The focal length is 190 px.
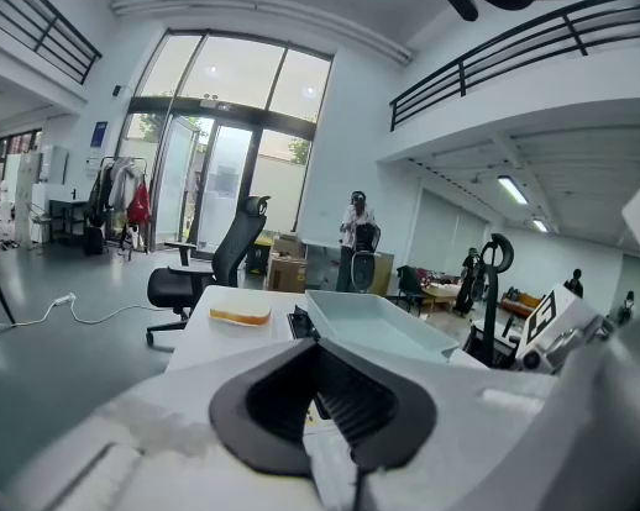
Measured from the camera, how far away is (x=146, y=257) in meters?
2.233

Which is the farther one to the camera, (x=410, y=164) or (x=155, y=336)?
(x=410, y=164)

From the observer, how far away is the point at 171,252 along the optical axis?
2.679m

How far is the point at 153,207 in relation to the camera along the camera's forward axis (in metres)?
2.357

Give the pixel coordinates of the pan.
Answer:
(376,325)

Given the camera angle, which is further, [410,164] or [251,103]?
[410,164]

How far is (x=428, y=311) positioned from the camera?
10.459 ft

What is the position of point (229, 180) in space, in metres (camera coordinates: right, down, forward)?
(-1.462, -1.198, 2.665)

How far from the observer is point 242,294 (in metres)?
0.553

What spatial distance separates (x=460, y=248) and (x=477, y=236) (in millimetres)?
894

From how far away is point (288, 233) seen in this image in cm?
273.1

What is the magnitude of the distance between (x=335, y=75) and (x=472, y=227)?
16.007 ft

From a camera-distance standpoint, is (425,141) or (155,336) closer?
(155,336)

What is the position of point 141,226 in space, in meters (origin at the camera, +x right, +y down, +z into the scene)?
(-2.772, -0.412, 2.181)

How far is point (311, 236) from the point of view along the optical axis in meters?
2.966

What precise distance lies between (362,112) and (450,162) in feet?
5.749

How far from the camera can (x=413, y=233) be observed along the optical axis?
3.508 metres

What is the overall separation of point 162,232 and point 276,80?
3288mm
